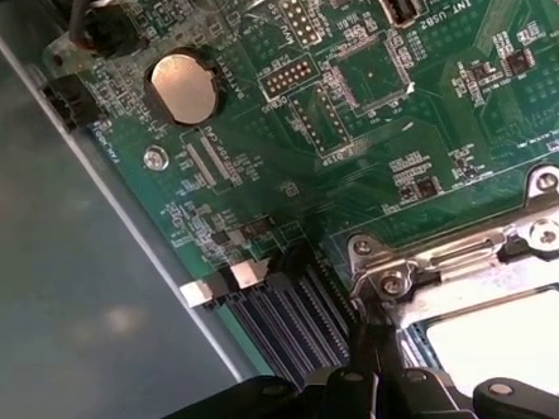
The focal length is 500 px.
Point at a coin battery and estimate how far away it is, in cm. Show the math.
Position in the image: (182, 86)
Endpoints: (165, 56), (209, 117)
Span in the image = √((209 − 165)² + (117 − 56)²) = 75 px
Actual span ≈ 2.0 cm
Distance from the camera = focal length × actual span / span in the image = 500 × 2.0 / 75 = 13.3 cm
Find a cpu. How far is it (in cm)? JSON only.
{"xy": [520, 339], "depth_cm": 14.7}
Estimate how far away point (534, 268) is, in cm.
13.7
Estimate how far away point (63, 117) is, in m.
0.147
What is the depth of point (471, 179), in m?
0.138
